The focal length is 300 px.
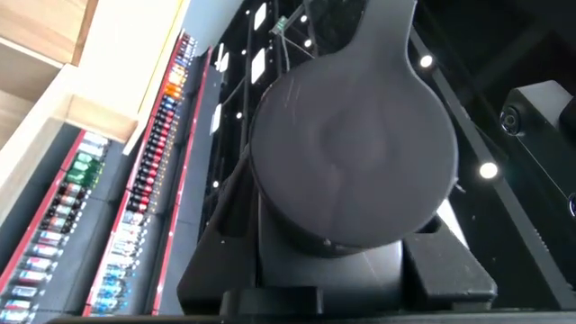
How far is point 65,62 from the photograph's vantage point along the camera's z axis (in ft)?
2.15

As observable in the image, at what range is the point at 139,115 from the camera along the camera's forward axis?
31.29 inches

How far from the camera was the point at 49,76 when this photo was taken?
0.66 metres

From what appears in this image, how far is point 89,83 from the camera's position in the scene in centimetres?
73.7

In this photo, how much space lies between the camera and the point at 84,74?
0.70 m

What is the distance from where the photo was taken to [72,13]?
0.59 metres
